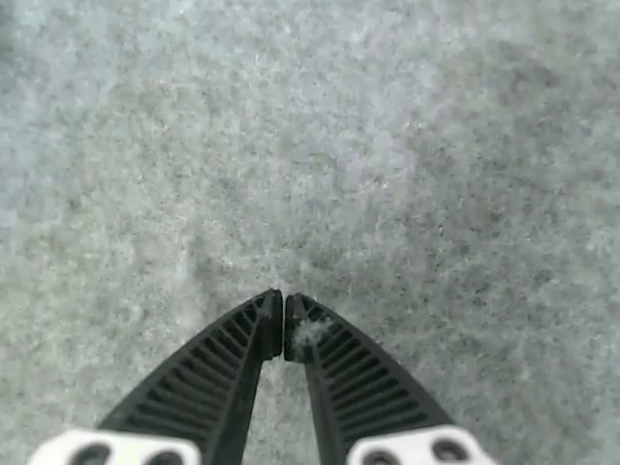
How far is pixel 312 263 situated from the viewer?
13.8 cm

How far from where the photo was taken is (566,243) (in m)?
0.136

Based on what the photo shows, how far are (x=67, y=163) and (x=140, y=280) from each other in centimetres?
4.7

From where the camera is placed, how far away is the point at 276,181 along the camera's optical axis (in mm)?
143

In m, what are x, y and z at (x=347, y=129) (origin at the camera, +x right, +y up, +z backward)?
(0.009, 0.034, -0.144)

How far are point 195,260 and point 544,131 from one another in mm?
120

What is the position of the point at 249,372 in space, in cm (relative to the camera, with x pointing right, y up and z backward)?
(-1.7, -3.3, -10.4)

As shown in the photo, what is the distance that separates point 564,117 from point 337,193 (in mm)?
77

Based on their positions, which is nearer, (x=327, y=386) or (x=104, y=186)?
(x=327, y=386)

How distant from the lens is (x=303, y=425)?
0.132 m

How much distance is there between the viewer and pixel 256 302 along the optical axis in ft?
0.396

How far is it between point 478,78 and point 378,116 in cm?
3.5

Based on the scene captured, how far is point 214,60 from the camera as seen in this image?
15.0 cm

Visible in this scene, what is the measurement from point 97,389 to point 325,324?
0.079 metres

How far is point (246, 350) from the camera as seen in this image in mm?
104

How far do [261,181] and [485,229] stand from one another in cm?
7.3

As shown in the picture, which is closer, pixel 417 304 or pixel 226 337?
pixel 226 337

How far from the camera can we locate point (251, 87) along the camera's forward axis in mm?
148

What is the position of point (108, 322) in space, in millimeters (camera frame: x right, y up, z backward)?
(-67, -28, -139)

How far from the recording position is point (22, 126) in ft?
0.487

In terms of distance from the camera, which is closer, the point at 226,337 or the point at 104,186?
the point at 226,337
